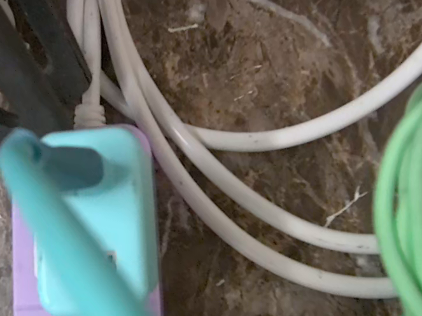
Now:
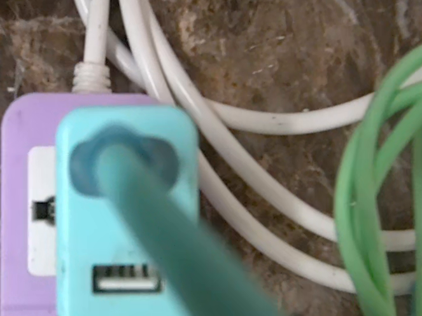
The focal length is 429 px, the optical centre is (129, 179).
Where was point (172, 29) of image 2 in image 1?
[159, 70]
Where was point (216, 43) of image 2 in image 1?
[199, 77]
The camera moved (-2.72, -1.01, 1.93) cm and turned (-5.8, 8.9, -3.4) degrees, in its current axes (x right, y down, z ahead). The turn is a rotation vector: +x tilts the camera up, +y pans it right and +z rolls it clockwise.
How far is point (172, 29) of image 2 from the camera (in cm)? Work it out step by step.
In image 1: (159, 70)
Lens distortion: small, but non-square pixels can throw off triangulation
Depth ≈ 15.4 cm
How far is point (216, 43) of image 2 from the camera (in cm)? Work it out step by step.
In image 1: (199, 77)
Lens distortion: small, but non-square pixels can throw off triangulation
Depth ≈ 15.5 cm
